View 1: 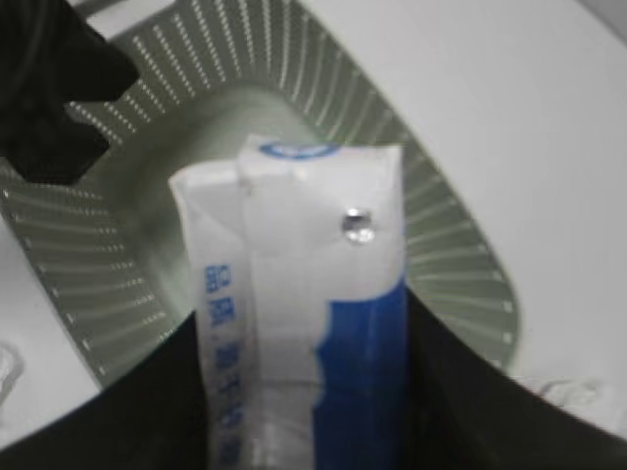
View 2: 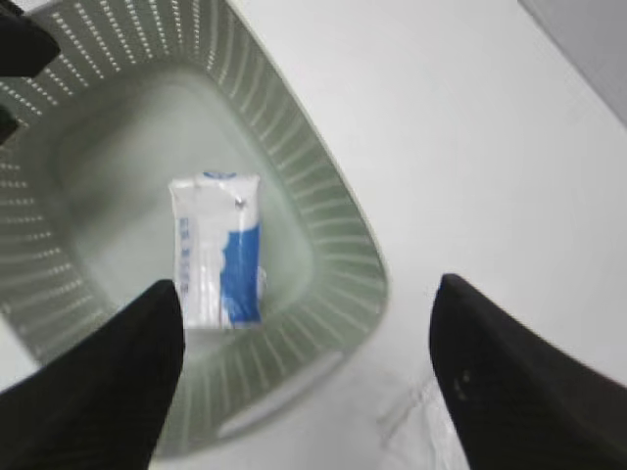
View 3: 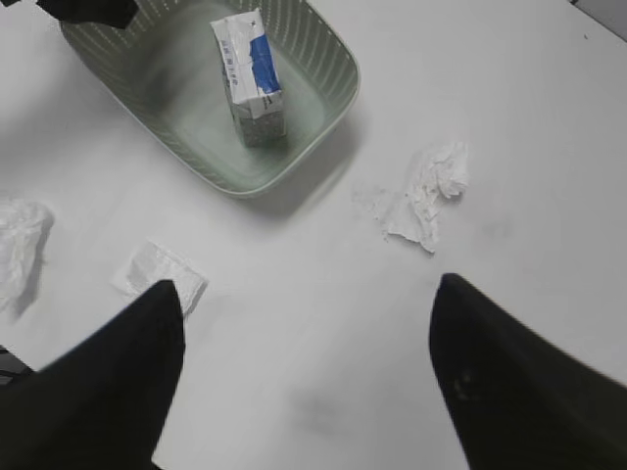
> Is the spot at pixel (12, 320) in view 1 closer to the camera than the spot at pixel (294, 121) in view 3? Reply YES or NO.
YES
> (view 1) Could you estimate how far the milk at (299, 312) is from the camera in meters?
0.073 m
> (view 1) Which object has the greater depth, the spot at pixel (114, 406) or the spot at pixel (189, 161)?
the spot at pixel (189, 161)
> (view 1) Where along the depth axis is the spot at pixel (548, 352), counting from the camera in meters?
0.320 m
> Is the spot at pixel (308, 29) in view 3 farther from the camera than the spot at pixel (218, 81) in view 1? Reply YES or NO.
YES
